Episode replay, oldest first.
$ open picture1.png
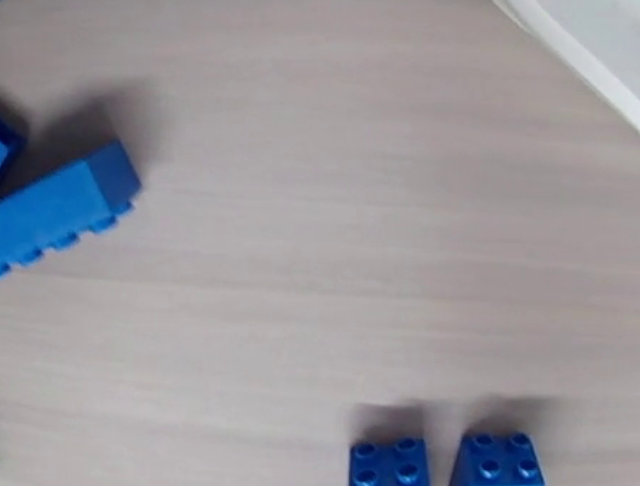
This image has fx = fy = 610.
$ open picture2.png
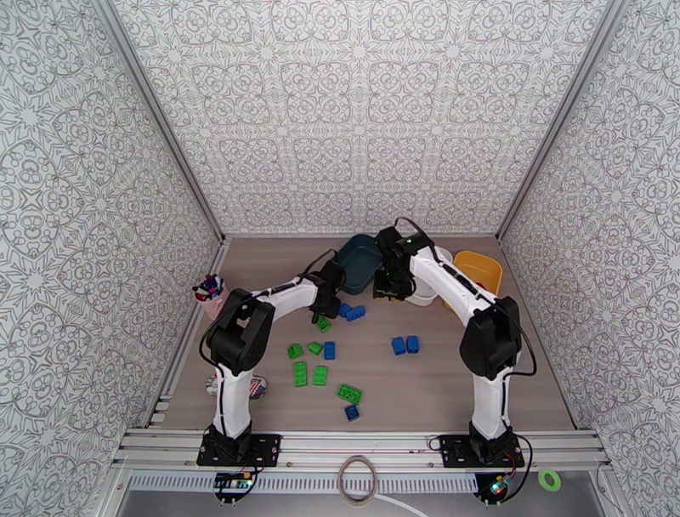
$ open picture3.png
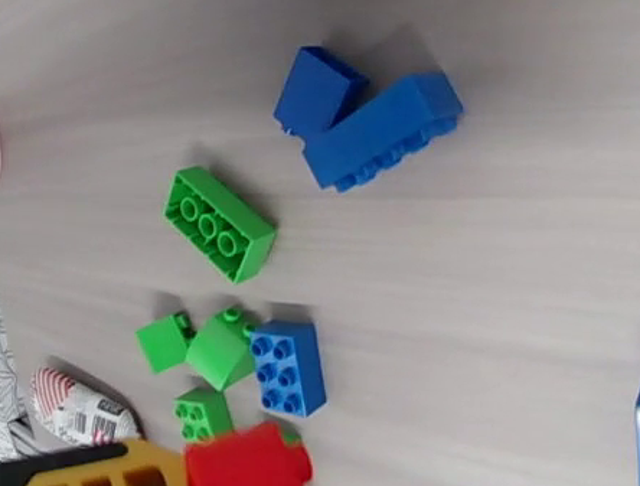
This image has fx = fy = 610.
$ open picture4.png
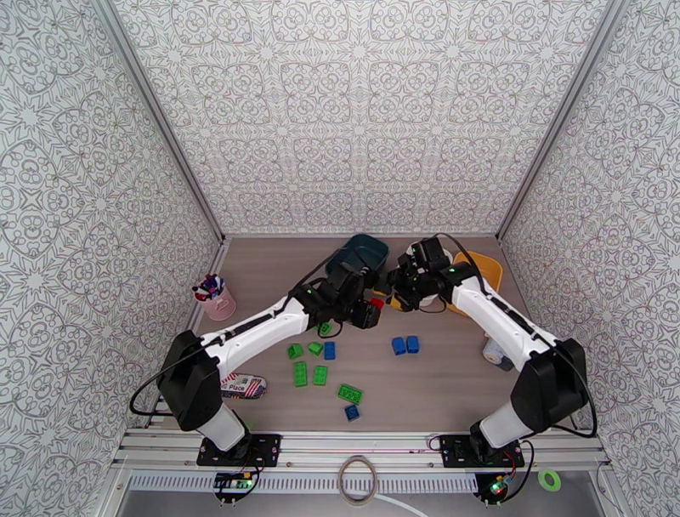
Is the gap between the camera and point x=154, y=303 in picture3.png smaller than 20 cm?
no
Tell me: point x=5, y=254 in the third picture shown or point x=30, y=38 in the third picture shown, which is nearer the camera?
point x=30, y=38 in the third picture shown
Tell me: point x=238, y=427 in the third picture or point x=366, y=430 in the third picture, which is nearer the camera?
point x=366, y=430 in the third picture
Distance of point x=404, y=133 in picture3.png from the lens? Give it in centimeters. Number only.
22.6
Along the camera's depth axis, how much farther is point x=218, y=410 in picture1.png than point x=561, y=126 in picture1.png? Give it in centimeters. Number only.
4.4
